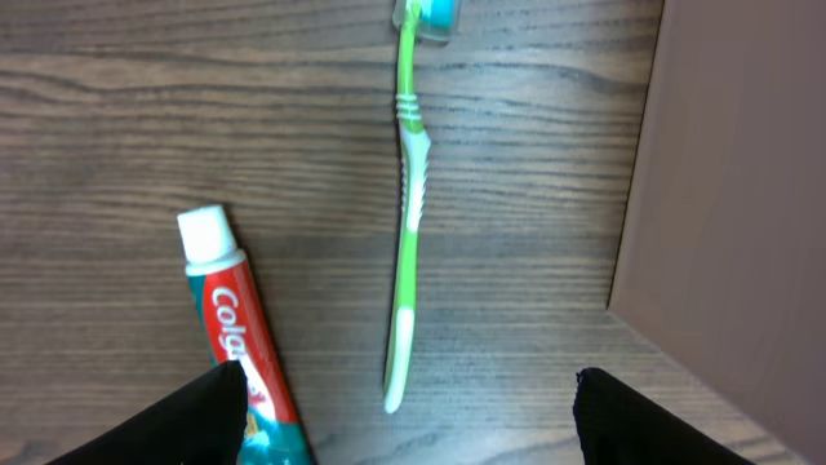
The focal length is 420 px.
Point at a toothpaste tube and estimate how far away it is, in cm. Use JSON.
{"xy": [227, 305], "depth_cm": 15.6}
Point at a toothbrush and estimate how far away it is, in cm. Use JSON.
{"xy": [414, 136], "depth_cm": 15.8}
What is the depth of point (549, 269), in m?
0.177
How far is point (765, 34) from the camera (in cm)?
11.2
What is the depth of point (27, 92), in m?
0.159
